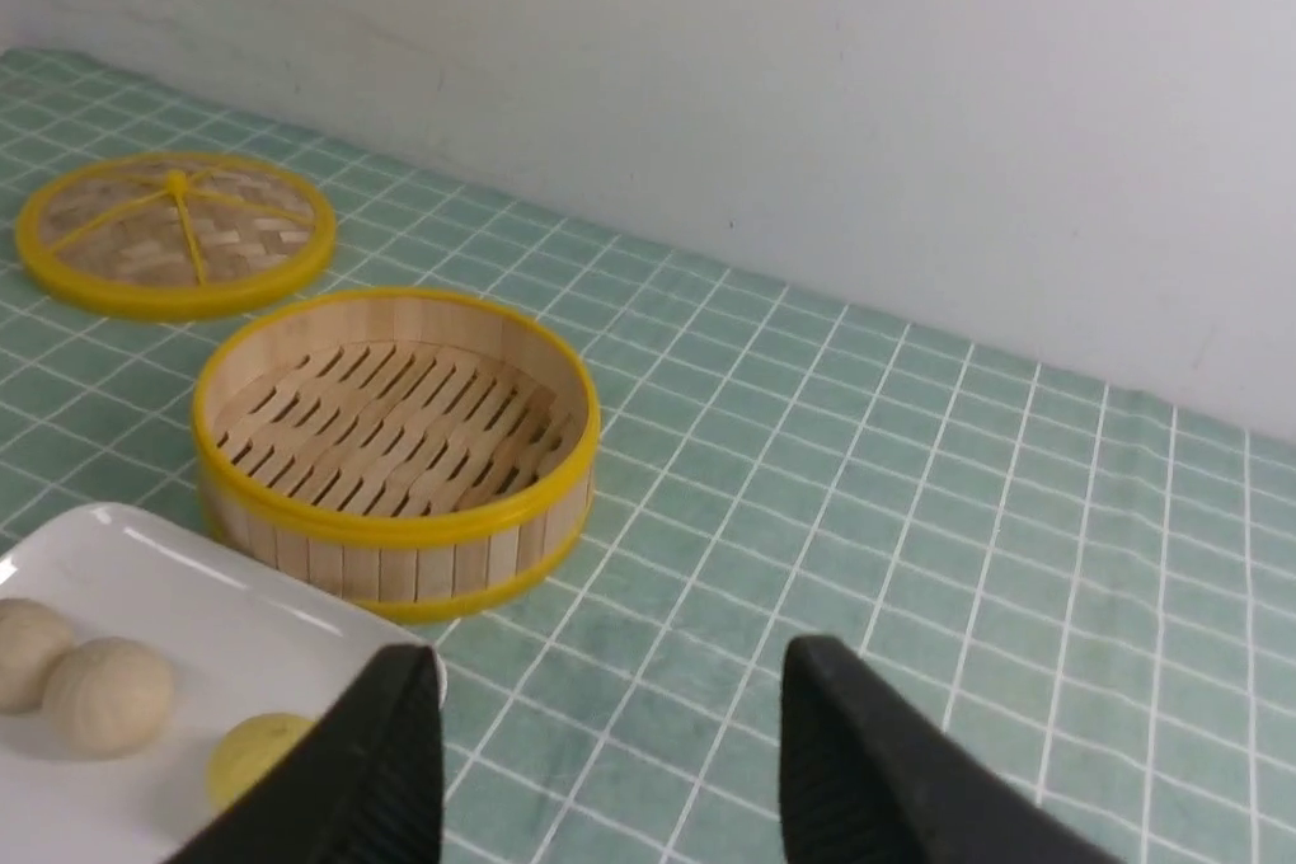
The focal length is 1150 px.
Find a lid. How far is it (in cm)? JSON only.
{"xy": [163, 236], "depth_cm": 83.0}
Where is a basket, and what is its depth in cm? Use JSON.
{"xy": [400, 408], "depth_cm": 69.9}
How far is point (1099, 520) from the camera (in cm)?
72.0
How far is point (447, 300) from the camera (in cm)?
73.5
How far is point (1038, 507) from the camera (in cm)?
72.4
